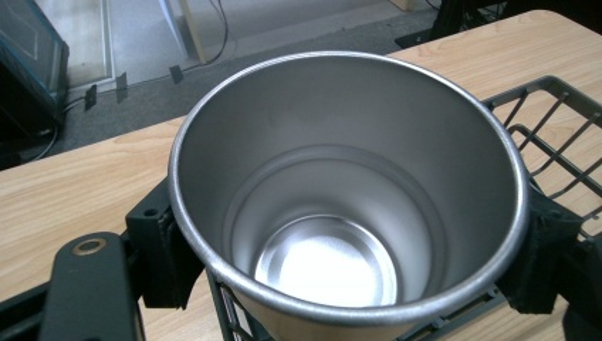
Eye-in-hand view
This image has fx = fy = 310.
How far away from the viewer does the cup @ (341, 213) sit? No need to be exact. Tell me briefly.
Roughly 13 cm.
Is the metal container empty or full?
Empty
Tell me the distance from the viewpoint to the spot at (420, 53). No need to be exact. Tell me briefly.
I'd say 39 cm.
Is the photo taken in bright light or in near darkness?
In bright light
Between the cup @ (341, 213) and the spot at (540, 36), how far is it? No need to be exact. Tell me briefly.
It comes to 44 cm.
depth of the spot at (332, 138)
No need to be exact. Tell me briefly.
It's about 11 cm away.
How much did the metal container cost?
I can't tell its price from the photo.
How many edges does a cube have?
Twelve edges
